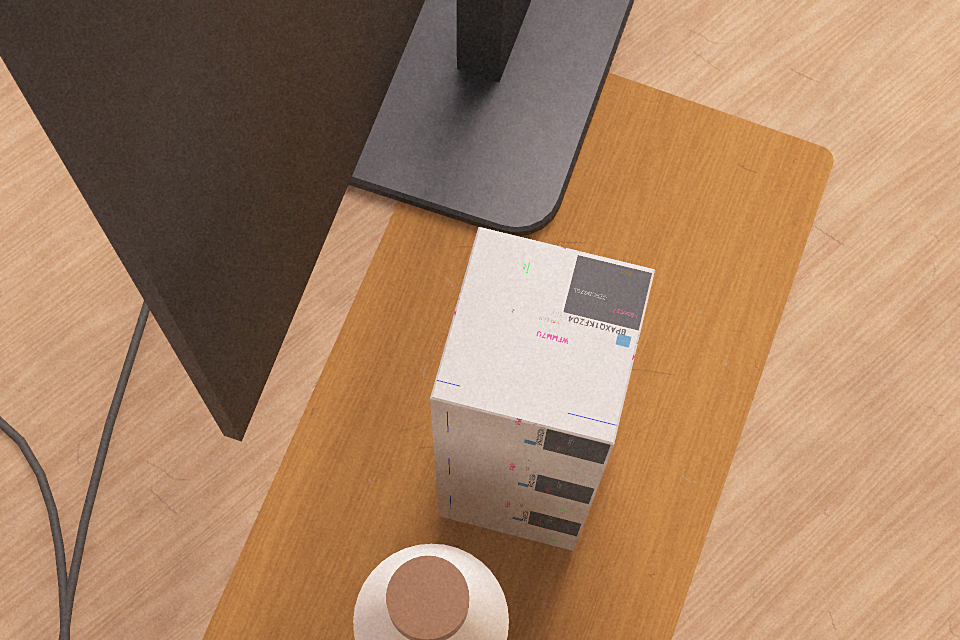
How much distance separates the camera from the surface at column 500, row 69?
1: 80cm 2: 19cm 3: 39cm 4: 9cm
1
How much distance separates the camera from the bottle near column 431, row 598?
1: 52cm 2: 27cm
1
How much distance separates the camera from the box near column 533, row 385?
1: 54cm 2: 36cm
1
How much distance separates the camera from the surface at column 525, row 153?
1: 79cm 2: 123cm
1
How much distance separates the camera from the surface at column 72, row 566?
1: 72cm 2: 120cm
1
